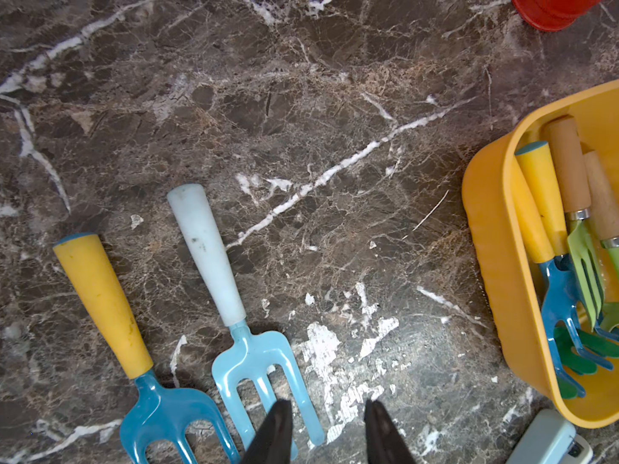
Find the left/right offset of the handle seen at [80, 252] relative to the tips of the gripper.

165 millimeters left

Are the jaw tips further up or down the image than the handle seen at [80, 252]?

Down

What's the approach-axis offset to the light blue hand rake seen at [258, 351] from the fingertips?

Approximately 110 millimeters

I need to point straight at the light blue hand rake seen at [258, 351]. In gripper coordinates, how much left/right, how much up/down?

55 millimeters left; 81 millimeters down

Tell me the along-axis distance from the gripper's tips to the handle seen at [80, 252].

Approximately 109 millimeters

